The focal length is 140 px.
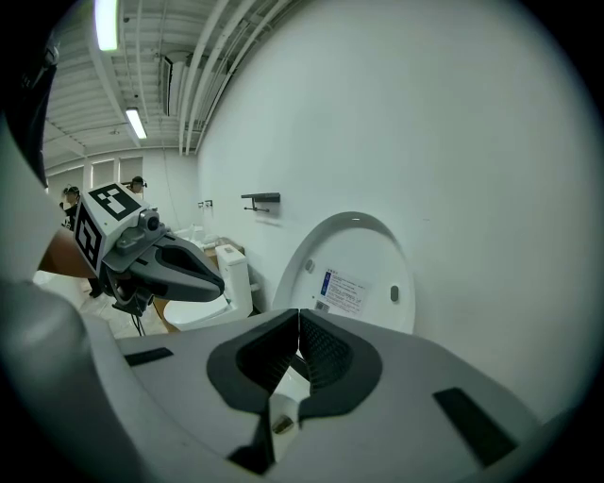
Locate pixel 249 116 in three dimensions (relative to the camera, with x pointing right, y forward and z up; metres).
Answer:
(-0.376, 0.842, 0.920)

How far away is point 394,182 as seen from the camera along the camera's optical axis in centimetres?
33.8

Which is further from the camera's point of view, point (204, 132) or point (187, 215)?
point (187, 215)

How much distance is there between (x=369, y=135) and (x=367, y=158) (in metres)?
0.074

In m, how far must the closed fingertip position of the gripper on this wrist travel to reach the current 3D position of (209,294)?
0.098

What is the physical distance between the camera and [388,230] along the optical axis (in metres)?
0.300

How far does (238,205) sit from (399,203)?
3.810 feet

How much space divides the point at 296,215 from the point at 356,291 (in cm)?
41.1

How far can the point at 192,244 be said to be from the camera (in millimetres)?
178

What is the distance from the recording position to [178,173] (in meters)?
3.023

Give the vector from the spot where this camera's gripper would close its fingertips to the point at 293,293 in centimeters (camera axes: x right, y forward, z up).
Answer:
(-1.5, 40.6, -15.3)

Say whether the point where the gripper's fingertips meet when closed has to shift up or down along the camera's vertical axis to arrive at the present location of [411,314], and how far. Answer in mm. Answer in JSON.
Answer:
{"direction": "down", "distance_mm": 117}

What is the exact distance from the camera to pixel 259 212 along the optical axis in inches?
35.57

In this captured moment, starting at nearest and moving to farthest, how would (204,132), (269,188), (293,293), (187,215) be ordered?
(293,293)
(269,188)
(204,132)
(187,215)

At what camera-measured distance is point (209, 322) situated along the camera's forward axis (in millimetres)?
726

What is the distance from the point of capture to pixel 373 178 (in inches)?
14.96

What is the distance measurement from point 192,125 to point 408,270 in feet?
11.106

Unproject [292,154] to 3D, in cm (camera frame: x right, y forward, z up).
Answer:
(-3.5, 60.3, 39.3)

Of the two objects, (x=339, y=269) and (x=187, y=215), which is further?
(x=187, y=215)

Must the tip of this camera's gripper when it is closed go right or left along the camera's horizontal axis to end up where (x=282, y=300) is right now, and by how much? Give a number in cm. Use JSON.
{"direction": "left", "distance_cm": 5.7}

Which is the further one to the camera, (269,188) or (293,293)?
(269,188)

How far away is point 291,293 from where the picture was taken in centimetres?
51.5

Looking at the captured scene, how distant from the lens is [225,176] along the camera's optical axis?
4.459 ft

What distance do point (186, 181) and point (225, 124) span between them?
3010 mm

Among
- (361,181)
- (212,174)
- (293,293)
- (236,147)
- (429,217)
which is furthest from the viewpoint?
(212,174)

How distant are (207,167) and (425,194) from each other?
2.901m

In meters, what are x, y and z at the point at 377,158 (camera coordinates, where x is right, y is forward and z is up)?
(0.228, 0.357, 0.239)
